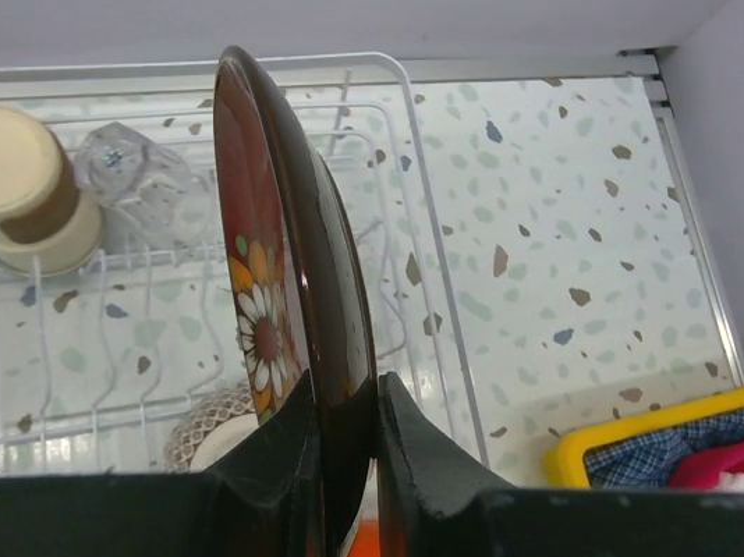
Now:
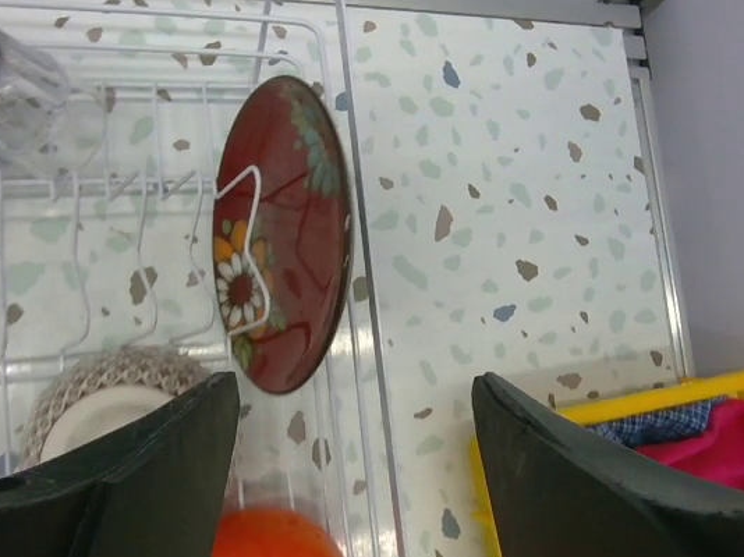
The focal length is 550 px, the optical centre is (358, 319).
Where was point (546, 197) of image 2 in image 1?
[590, 230]
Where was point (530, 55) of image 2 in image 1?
[561, 108]
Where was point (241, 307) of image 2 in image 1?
moved
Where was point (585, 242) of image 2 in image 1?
[631, 268]
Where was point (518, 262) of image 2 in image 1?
[571, 290]
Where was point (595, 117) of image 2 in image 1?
[627, 156]
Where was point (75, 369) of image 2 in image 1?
[204, 405]
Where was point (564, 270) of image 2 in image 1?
[615, 294]
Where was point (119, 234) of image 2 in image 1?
[223, 291]
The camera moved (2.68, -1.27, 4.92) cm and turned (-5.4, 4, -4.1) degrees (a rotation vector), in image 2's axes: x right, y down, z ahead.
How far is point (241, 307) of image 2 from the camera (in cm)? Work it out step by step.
Same point in image 1: it moved, so can't triangulate
Depth by eye ≈ 30.4 cm
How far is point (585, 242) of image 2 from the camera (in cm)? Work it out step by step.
Same point in image 1: (631, 268)
Lens distortion: small
With the camera's turn undone = (631, 268) rotated by (5.4, -4, 4.1) degrees = (592, 236)
Shift in x = 592 - 585 = 7 px, too small to triangulate
Depth by eye ≈ 42.9 cm
